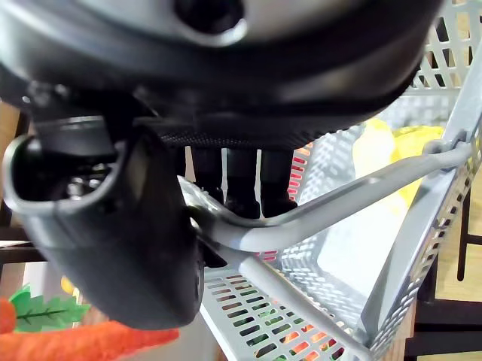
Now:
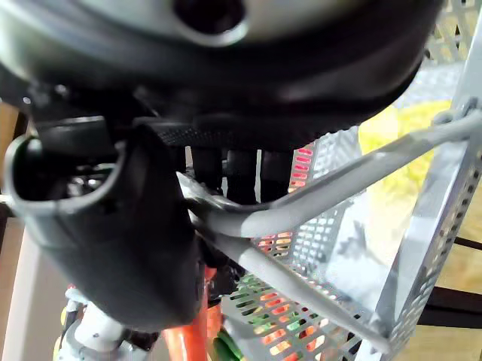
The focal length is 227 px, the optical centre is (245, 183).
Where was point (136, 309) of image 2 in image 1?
on the gripper
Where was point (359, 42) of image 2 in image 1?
on the gripper
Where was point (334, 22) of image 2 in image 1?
on the gripper
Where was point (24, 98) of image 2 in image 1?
on the gripper
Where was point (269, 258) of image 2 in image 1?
moved
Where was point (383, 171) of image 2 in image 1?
moved
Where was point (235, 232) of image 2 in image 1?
moved
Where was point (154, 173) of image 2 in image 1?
on the gripper
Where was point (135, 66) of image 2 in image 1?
on the gripper
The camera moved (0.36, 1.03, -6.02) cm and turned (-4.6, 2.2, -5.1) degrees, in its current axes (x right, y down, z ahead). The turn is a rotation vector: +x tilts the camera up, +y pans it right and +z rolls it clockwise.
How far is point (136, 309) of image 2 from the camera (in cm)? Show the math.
Same point in image 1: it moves with the camera, so can't triangulate
Estimated depth ≈ 6.6 cm
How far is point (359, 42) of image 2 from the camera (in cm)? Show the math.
Same point in image 1: it moves with the camera, so can't triangulate
Estimated depth ≈ 4.2 cm
